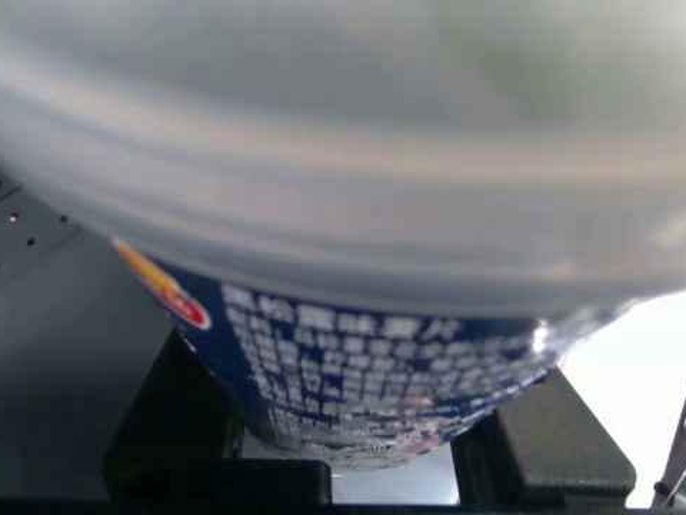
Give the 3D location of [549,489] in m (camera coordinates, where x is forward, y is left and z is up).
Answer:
(0.069, -0.029, -0.033)

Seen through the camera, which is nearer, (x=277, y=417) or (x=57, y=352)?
(x=277, y=417)

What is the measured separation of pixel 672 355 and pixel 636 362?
0.043 meters

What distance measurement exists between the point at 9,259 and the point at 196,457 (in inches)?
10.87

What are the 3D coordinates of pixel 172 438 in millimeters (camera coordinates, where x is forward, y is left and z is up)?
(71, 27, -28)

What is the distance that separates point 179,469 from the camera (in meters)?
0.066

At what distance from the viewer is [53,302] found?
275mm

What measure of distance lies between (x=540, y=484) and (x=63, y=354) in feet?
0.892

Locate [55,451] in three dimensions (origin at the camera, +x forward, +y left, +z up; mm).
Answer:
(230, 152, -102)

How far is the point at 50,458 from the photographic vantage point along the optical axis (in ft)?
0.748

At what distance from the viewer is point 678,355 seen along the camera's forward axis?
518 mm

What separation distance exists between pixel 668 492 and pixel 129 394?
44.5 cm

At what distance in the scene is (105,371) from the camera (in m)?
0.259

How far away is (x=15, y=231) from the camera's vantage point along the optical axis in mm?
267

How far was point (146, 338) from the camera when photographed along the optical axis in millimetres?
274

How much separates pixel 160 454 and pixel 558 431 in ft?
0.205

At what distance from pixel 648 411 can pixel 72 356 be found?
510mm

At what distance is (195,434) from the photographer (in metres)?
0.072

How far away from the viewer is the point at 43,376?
250mm

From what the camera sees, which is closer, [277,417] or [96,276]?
[277,417]
